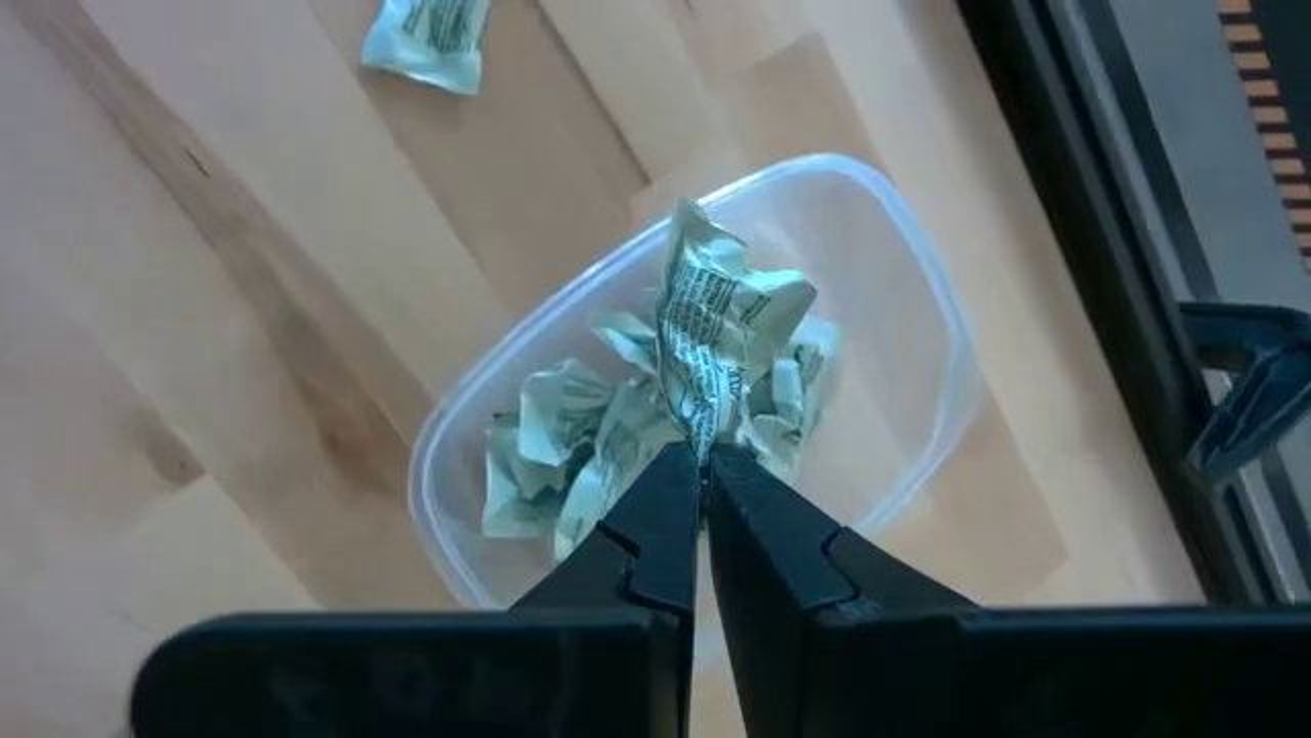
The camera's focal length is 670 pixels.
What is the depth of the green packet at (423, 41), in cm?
16.6
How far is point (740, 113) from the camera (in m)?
0.205
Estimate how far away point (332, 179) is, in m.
0.174
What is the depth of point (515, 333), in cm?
19.0
